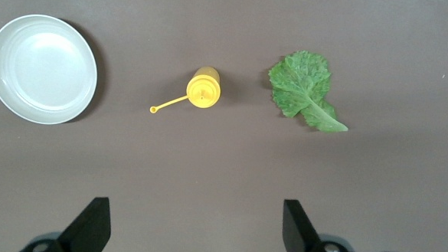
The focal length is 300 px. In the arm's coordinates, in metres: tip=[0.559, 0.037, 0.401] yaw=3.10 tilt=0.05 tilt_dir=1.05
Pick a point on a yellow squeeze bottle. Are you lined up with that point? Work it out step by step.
Yellow squeeze bottle: at (204, 86)
Where the gripper would land: (215, 96)
Error right in the picture: about -0.013 m
Error up in the picture: about 0.037 m
Picture right, in the arm's axes = (cos(yaw), sin(yaw)) = (cos(3.10), sin(3.10)) = (-0.999, 0.042)
Picture up, in the arm's axes = (-sin(yaw), cos(yaw)) = (-0.042, -0.999)
Move = error right * picture right + error up * picture up = -0.013 * (-0.999, 0.042) + 0.037 * (-0.042, -0.999) = (0.011, -0.038) m
New position = tip + move = (0.559, 0.037) + (0.011, -0.038) = (0.570, -0.001) m
Length of the move = sqrt(0.011^2 + (-0.038)^2) = 0.040 m
Lined up (within 0.02 m)? 0.040 >= 0.02, so no
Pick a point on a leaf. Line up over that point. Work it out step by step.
Leaf: at (301, 77)
Where the gripper would land: (215, 96)
Error right in the picture: about 0.156 m
Error up in the picture: about 0.036 m
Picture right, in the arm's axes = (cos(yaw), sin(yaw)) = (cos(3.10), sin(3.10)) = (-0.999, 0.042)
Picture up, in the arm's axes = (-sin(yaw), cos(yaw)) = (-0.042, -0.999)
Move = error right * picture right + error up * picture up = 0.156 * (-0.999, 0.042) + 0.036 * (-0.042, -0.999) = (-0.157, -0.029) m
New position = tip + move = (0.559, 0.037) + (-0.157, -0.029) = (0.402, 0.008) m
Length of the move = sqrt((-0.157)^2 + (-0.029)^2) = 0.160 m
Lined up already (within 0.02 m)? 0.160 >= 0.02, so no
